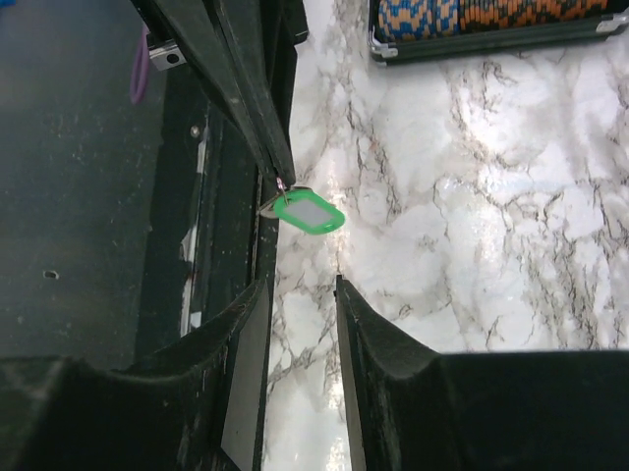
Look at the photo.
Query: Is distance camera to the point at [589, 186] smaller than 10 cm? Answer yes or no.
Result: no
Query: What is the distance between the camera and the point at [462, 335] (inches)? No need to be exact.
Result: 12 in
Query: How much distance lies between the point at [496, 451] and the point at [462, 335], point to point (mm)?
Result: 310 mm
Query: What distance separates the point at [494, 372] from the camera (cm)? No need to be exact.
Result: 3 cm
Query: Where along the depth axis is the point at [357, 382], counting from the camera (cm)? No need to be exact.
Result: 8 cm
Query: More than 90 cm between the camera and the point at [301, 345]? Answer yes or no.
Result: no
